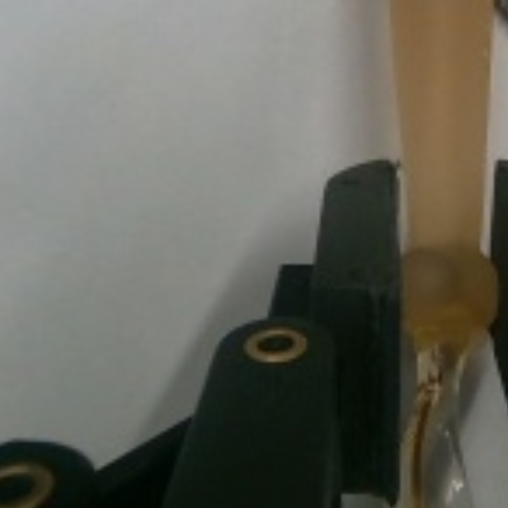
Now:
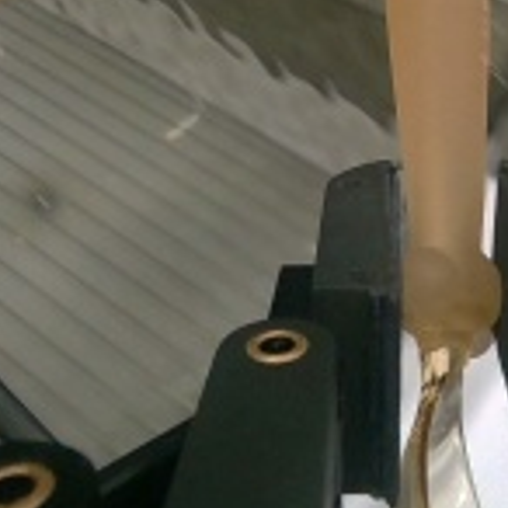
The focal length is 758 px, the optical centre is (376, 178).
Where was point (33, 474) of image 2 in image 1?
on the gripper
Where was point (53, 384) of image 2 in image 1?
out of view
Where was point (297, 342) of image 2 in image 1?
on the gripper
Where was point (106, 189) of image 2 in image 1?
out of view
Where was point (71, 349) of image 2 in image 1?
out of view
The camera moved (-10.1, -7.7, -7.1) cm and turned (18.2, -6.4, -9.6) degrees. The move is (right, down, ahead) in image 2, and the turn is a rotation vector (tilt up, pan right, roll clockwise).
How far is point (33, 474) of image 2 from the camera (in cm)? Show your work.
In image 1: it moves with the camera, so can't triangulate
Estimated depth ≈ 5.7 cm
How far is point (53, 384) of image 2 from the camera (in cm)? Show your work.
In image 1: out of view, so can't triangulate
Estimated depth ≈ 21.5 cm
